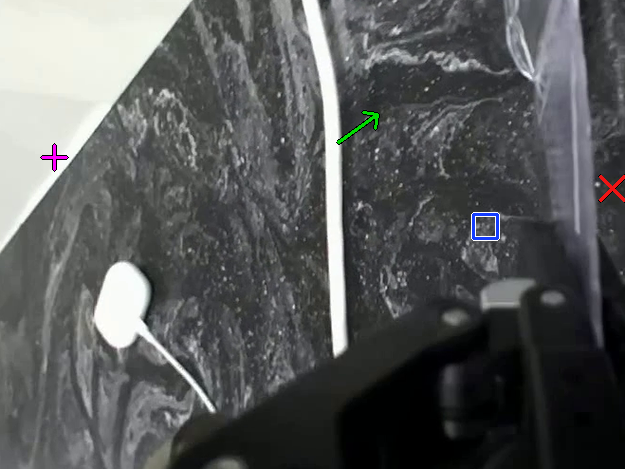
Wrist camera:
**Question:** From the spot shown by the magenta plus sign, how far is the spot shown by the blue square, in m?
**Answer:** approx. 0.489 m

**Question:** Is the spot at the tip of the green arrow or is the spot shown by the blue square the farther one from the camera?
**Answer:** the spot at the tip of the green arrow

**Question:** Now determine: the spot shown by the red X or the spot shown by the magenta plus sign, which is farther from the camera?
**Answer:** the spot shown by the magenta plus sign

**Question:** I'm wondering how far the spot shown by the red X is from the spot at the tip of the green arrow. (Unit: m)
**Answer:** approx. 0.154 m

